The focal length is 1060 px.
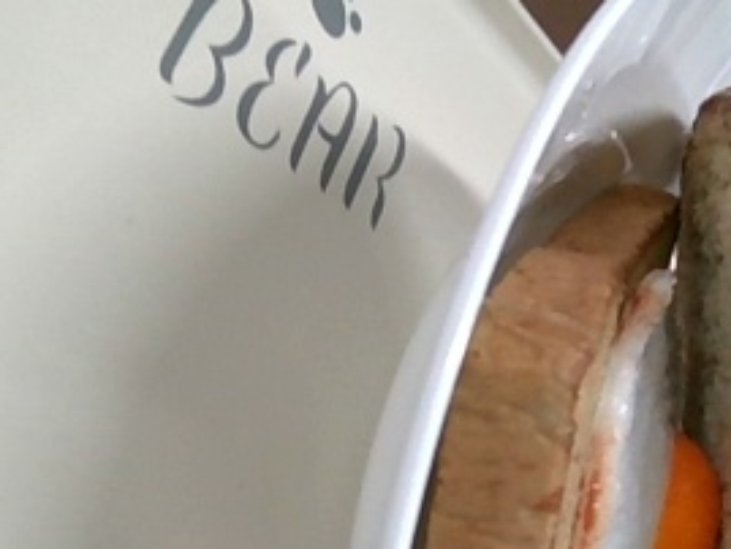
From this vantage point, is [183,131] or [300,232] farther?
[300,232]

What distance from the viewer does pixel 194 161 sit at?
0.215 meters

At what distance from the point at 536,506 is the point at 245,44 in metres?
0.130

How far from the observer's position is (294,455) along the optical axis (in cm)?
23.4

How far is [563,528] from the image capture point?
14.3 cm

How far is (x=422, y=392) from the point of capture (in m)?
0.130

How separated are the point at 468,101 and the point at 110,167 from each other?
13.6 cm

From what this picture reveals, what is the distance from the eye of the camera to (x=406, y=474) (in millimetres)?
127

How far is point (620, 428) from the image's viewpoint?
15.9 cm

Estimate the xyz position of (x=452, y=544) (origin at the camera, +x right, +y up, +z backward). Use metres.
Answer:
(0.012, -0.037, -0.139)

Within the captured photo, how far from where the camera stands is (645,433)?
166 millimetres

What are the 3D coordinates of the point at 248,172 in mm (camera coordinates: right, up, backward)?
(-24, 21, -228)

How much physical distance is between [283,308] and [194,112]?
1.79 inches

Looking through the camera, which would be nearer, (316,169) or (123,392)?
(123,392)

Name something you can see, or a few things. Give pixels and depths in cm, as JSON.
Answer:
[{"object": "egg slice", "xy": [620, 544], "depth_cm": 16.2}]

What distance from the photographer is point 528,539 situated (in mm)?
137

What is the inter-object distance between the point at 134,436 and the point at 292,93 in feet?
0.287

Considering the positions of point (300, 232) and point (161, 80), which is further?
point (300, 232)
